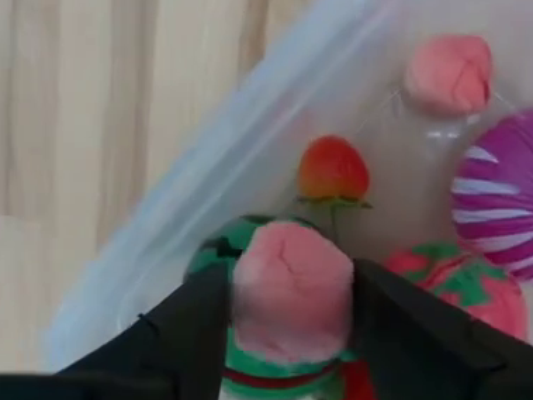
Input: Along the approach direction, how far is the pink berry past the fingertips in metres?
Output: The axial distance from the jaws to the pink berry is 0.051m.
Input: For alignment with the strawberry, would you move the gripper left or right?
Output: The side of the gripper that the strawberry is on is the right.
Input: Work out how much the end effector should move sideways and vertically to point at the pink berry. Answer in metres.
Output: In its own frame, the gripper should go toward the pink berry by 0.054m right and 0.043m up.
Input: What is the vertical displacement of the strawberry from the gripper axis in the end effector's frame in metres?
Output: In the gripper's frame, the strawberry sits relative to its pointing line, up or down, at 0.013m up.
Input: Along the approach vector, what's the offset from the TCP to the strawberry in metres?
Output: In the gripper's forward direction, the gap from the tips to the strawberry measures 0.044m.
